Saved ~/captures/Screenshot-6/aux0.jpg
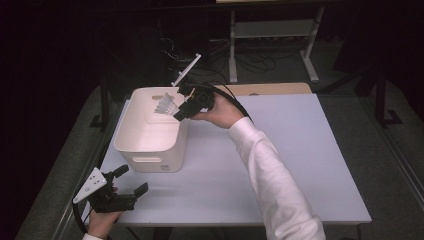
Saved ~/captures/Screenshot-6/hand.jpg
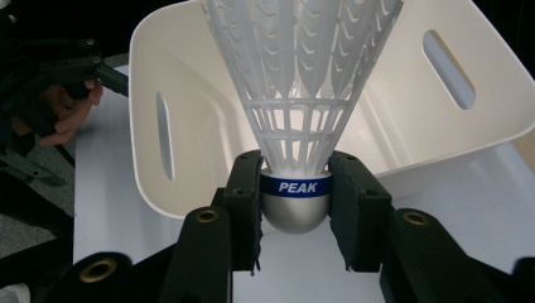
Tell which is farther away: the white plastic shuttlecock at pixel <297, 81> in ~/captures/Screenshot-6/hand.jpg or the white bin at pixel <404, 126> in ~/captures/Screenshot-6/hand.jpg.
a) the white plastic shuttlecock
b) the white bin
b

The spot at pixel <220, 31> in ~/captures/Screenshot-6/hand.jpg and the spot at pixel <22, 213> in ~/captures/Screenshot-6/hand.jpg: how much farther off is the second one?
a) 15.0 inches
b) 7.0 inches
a

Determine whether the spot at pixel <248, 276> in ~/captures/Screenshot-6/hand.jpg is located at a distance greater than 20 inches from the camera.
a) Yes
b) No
b

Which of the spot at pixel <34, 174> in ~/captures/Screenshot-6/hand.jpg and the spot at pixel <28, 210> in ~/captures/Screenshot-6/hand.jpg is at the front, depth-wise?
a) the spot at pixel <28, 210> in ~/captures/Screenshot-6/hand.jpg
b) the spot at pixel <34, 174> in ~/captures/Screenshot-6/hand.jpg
b

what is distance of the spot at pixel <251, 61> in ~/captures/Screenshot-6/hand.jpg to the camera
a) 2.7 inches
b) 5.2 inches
a

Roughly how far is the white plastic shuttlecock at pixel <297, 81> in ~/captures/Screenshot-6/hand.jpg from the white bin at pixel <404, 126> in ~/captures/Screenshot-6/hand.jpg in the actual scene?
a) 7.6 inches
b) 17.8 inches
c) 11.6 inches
c

